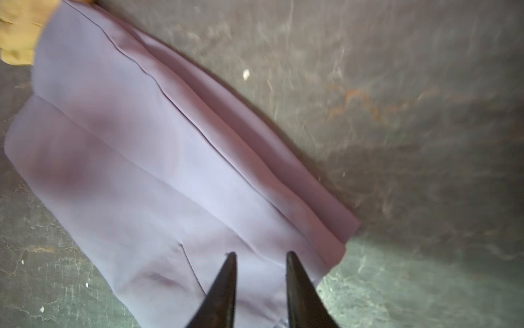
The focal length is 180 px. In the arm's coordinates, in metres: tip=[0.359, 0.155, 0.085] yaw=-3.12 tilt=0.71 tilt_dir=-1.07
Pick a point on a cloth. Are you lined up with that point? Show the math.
Cloth: at (170, 182)
Going straight down, the gripper lands at: (278, 243)
Error right in the image ~ -0.100 m
Error up in the image ~ 0.042 m
Image right, in the arm's axes = (cos(yaw), sin(yaw)) = (cos(-3.12), sin(-3.12)) = (-1.000, -0.022)
Image up, in the arm's axes = (-sin(yaw), cos(yaw)) = (0.022, -1.000)
Move = error right * image right + error up * image up = -0.100 * (-1.000, -0.022) + 0.042 * (0.022, -1.000) = (0.101, -0.040) m
Target = tip + move = (0.359, 0.155) + (0.101, -0.040) = (0.460, 0.115) m
Length of the move = sqrt(0.101**2 + (-0.040)**2) = 0.109 m
Lined up (within 0.02 m)? 0.109 >= 0.02, so no
